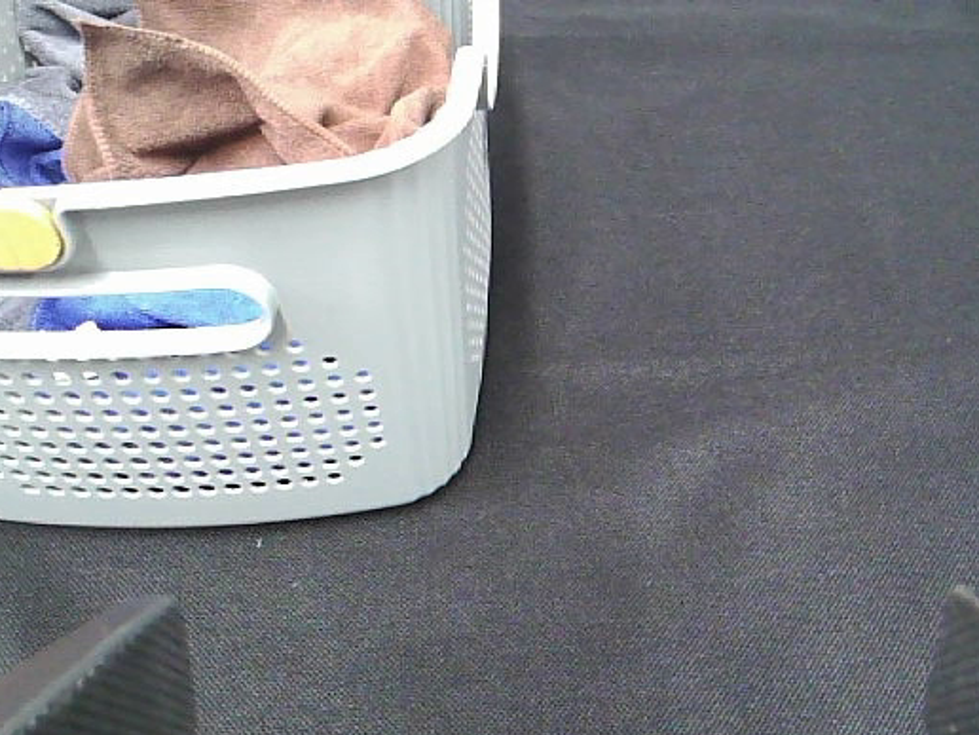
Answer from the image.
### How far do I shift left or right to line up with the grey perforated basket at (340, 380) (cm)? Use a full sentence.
Laterally, the grey perforated basket at (340, 380) lies away from the gripper tips by 7.9cm left.

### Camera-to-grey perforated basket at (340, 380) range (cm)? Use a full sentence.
The camera sees the grey perforated basket at (340, 380) at a depth of 34.8cm.

